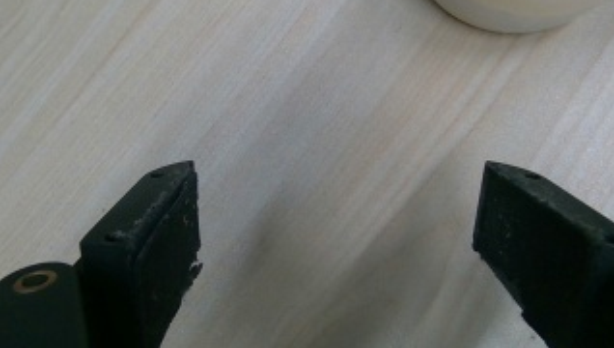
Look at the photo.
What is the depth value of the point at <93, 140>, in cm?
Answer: 13.8 centimetres.
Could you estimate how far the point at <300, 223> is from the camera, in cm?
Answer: 12.7 centimetres.
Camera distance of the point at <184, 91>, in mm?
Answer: 137 millimetres.
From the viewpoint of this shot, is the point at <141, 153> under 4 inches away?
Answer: No.
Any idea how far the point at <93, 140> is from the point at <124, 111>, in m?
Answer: 0.014 metres.
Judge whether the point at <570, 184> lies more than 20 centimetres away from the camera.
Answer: No.
